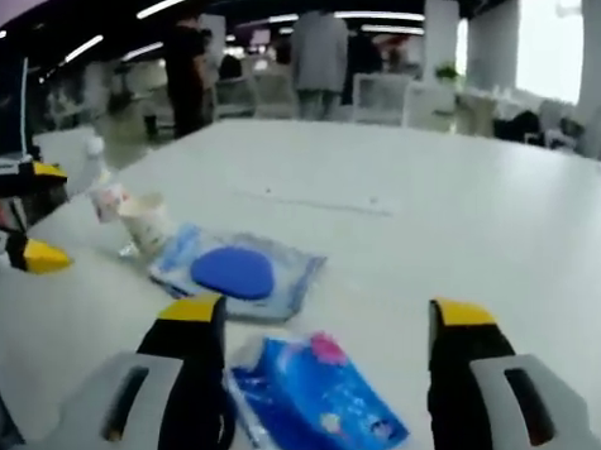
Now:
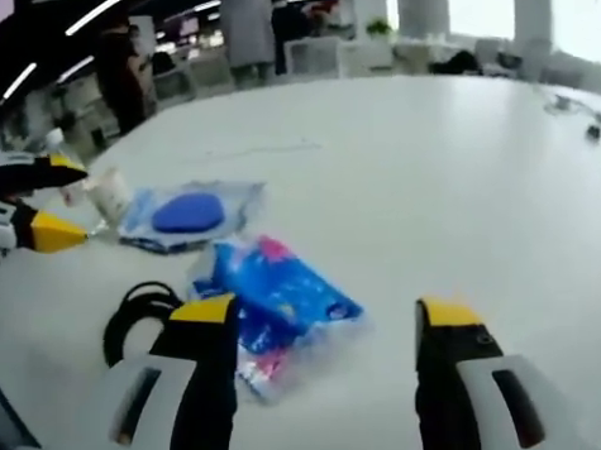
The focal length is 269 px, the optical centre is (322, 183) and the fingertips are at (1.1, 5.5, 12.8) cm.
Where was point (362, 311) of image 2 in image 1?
[408, 434]
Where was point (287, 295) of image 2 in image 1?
[335, 404]
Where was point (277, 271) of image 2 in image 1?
[328, 374]
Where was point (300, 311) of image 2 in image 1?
[345, 425]
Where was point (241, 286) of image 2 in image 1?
[288, 389]
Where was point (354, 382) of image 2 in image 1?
out of view
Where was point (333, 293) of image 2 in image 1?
[381, 409]
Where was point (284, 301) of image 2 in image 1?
[330, 410]
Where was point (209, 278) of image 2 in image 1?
[253, 368]
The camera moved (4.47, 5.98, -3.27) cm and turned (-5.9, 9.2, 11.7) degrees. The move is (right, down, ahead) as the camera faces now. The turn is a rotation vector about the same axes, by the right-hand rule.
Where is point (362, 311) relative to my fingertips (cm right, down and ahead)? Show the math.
Match in image 1: (408, 434)
Lens distortion: too large to triangulate
Depth by eye: about 18.6 cm
Right of the camera: about 3.0 cm
Down from the camera: about 9.8 cm
From the fingertips = (right, down, depth) - fingertips = (3.0, 9.8, 18.6) - (1.1, 5.5, 12.8) = (1.9, 4.3, 5.8) cm
Is that point where the fingertips would close? no
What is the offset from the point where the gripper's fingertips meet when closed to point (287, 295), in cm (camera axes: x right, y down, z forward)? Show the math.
Match in image 1: (335, 404)
Lens distortion: too large to triangulate
Depth by eye: about 20.5 cm
Right of the camera: about -2.8 cm
Down from the camera: about 9.2 cm
From the fingertips = (right, down, depth) - fingertips = (-2.8, 9.2, 20.5) - (1.1, 5.5, 12.8) = (-3.9, 3.7, 7.7) cm
Is that point where the fingertips would close? no
